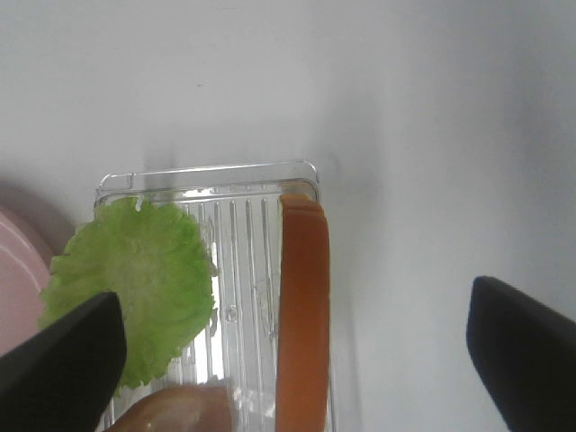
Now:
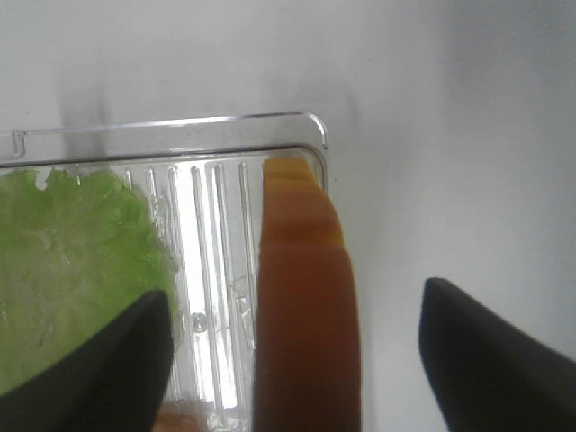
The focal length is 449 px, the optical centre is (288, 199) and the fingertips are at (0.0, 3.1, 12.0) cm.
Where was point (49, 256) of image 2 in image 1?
[135, 258]
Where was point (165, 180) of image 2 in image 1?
[211, 210]
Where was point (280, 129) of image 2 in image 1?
[289, 172]
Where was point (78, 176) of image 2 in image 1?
[155, 206]
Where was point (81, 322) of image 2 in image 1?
[150, 308]
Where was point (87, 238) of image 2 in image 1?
[158, 249]
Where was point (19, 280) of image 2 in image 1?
[116, 272]
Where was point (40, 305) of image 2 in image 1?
[127, 292]
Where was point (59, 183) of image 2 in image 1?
[146, 208]
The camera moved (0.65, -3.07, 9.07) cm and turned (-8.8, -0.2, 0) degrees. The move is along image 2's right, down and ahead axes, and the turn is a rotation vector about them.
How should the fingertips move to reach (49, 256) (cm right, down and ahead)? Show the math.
In image 1: (135, 258)
Lens distortion: small
Without the rotation = (135, 258) rotated by (8.8, 0.2, 0) degrees = (138, 189)
Disparity in x = 138 - 49 = 89 px
Pixels from centre = 138 - 288 = -150 px
Depth = (focal length * move right - pixels from centre * move ahead) / disparity = (449 * 0.65 - (-150) * 9.07) / 89 = (291.85 - (-1360.5)) / 89 = 1652.35 / 89 = 18.6 cm
Right of the camera ~ -9.8 cm
Down from the camera ~ 2.3 cm
From the fingertips = (right, down, depth) - fingertips = (-9.8, 2.3, 18.6) - (0.0, 3.1, 12.0) = (-9.8, -0.8, 6.6) cm
Is that point where the fingertips would close? no
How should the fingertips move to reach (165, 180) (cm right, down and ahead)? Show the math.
In image 1: (211, 210)
Lens distortion: small
Without the rotation = (211, 210) rotated by (8.8, 0.2, 0) degrees = (212, 141)
Disparity in x = 212 - 165 = 47 px
Pixels from centre = 212 - 288 = -76 px
Depth = (focal length * move right - pixels from centre * move ahead) / disparity = (449 * 0.65 - (-76) * 9.07) / 47 = (291.85 - (-689.32)) / 47 = 981.17 / 47 = 20.9 cm
Right of the camera = (x - centre x) * depth / focal length = (165 - 288) * 20.9 / 449 = -5.7 cm
Down from the camera = (y - centre y) * depth / focal length = (180 - 199) * 20.9 / 449 = -0.9 cm
From the fingertips = (right, down, depth) - fingertips = (-5.7, -0.9, 20.9) - (0.0, 3.1, 12.0) = (-5.7, -4.0, 8.9) cm
Is that point where the fingertips would close? no
